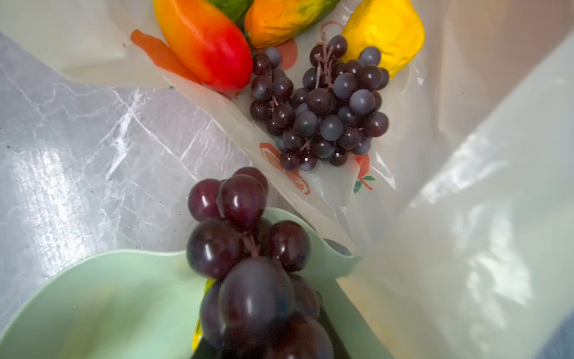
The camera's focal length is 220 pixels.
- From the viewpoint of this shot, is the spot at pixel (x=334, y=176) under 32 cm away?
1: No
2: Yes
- 2: Yes
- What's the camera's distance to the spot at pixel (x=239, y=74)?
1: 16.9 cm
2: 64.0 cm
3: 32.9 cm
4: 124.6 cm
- 1: 16.9 cm
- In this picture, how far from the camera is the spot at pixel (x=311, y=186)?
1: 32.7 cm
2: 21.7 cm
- 2: 21.7 cm
